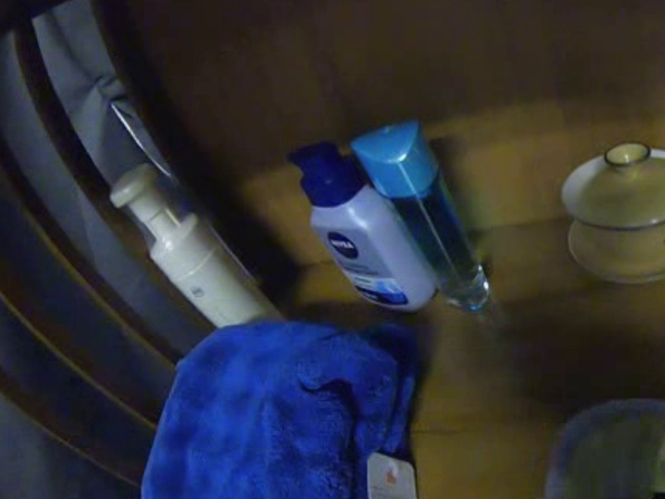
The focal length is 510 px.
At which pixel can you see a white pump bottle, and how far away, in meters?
(194,258), 0.354 meters

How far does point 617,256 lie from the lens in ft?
0.872

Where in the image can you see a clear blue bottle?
(430, 209)

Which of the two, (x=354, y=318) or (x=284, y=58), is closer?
(x=284, y=58)

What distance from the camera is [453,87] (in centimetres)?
31.7

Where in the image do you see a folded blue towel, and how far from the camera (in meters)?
(264,473), 0.229 meters

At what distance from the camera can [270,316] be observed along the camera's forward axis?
0.405 meters

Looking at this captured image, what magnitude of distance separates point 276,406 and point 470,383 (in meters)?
0.122

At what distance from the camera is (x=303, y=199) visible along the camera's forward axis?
1.408 ft

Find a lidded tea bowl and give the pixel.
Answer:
(633, 213)

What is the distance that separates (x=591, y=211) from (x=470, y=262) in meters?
0.086

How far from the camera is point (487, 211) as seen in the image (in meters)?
0.381

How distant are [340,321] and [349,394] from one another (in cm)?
16.7

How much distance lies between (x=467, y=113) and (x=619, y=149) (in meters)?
0.108

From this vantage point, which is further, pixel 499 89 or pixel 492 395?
pixel 499 89

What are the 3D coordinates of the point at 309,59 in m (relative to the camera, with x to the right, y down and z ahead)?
(-0.031, -0.146, 0.336)

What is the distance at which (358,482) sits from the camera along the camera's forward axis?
222mm

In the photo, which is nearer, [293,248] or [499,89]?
[499,89]

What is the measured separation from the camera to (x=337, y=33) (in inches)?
12.41

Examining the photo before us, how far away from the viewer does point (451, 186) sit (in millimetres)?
375

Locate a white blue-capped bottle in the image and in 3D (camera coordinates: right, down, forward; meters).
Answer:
(365, 233), at (0.020, -0.011, 0.309)

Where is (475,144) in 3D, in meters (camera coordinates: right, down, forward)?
(0.095, -0.085, 0.342)
